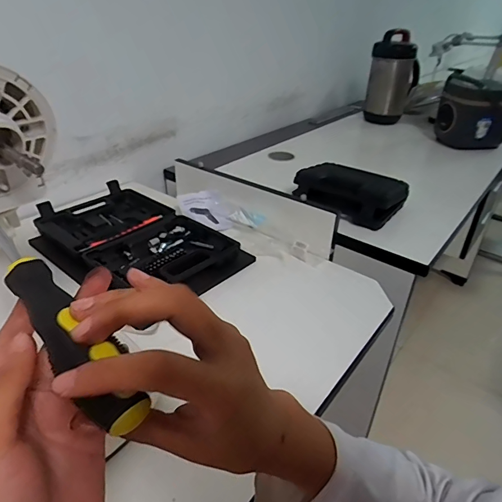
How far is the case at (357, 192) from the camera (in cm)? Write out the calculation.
Edge pixels: (295, 175), (402, 207)
True size ≈ 24.5 cm
Size in pixels = √((402 - 295)² + (207 - 175)²) = 112 px
Focal length ≈ 400 px
Distance from the camera = focal length · true size / size in pixels = 400 · 24.5 / 112 = 87.5 cm
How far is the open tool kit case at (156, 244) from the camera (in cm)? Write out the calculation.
Edge pixels: (39, 203), (211, 289)
True size ≈ 34.6 cm
Size in pixels = √((211 - 39)² + (289 - 203)²) = 192 px
Distance from the camera = focal length · true size / size in pixels = 400 · 34.6 / 192 = 72.1 cm
